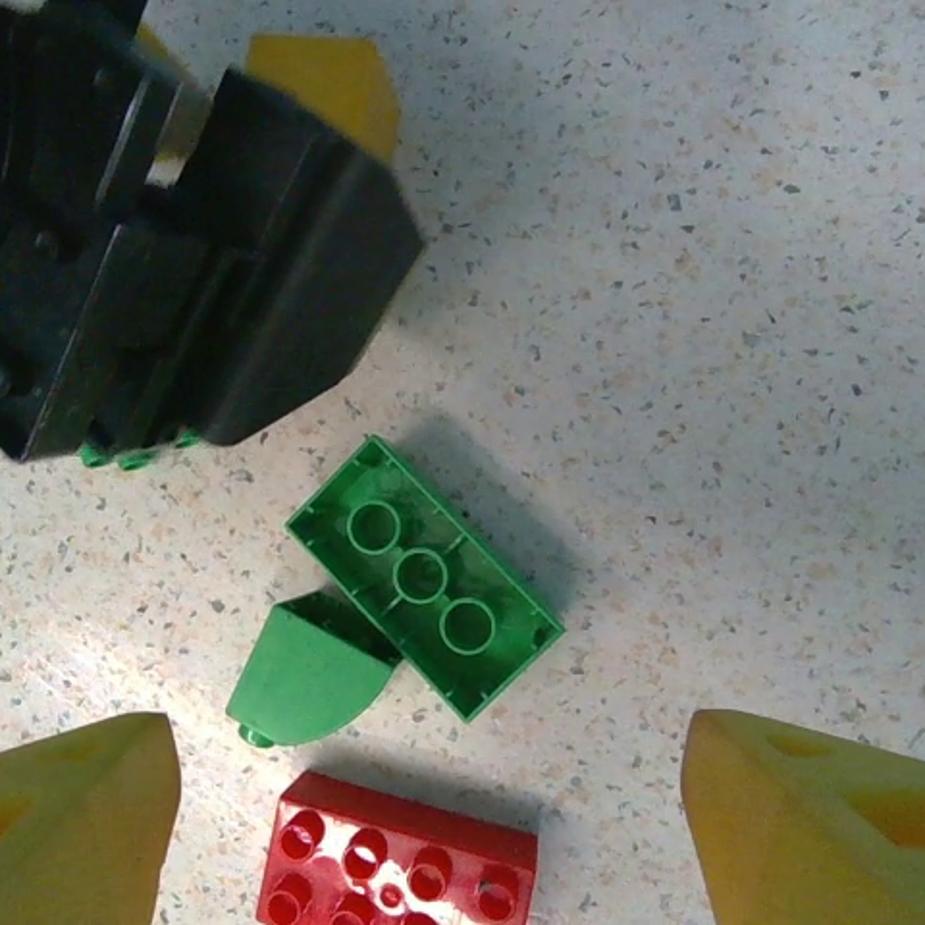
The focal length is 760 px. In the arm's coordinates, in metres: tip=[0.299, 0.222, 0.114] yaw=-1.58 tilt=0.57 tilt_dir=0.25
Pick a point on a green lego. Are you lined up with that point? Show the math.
Green lego: at (459, 615)
Going straight down, the gripper lands at: (487, 651)
Error right in the image: about -0.006 m
Error up in the image: about 0.009 m
Image right, in the arm's axes = (cos(yaw), sin(yaw)) = (cos(-1.58), sin(-1.58)) = (-0.009, -1.000)
Image up, in the arm's axes = (-sin(yaw), cos(yaw)) = (1.000, -0.009)
Move = error right * image right + error up * image up = -0.006 * (-0.009, -1.000) + 0.009 * (1.000, -0.009) = (0.009, 0.006) m
New position = tip + move = (0.299, 0.222) + (0.009, 0.006) = (0.308, 0.228) m
Length of the move = sqrt(0.009^2 + 0.006^2) = 0.011 m
Lined up (within 0.02 m)? 0.011 < 0.02, so yes
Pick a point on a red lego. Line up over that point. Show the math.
Red lego: at (361, 856)
Going straight down, the gripper lands at: (487, 651)
Error right in the image: about -0.031 m
Error up in the image: about -0.048 m
Image right, in the arm's axes = (cos(yaw), sin(yaw)) = (cos(-1.58), sin(-1.58)) = (-0.009, -1.000)
Image up, in the arm's axes = (-sin(yaw), cos(yaw)) = (1.000, -0.009)
Move = error right * image right + error up * image up = -0.031 * (-0.009, -1.000) + (-0.048) * (1.000, -0.009) = (-0.048, 0.031) m
New position = tip + move = (0.299, 0.222) + (-0.048, 0.031) = (0.251, 0.253) m
Length of the move = sqrt((-0.048)^2 + 0.031^2) = 0.057 m
Lined up before the move (within 0.02 m)? 0.057 >= 0.02, so no
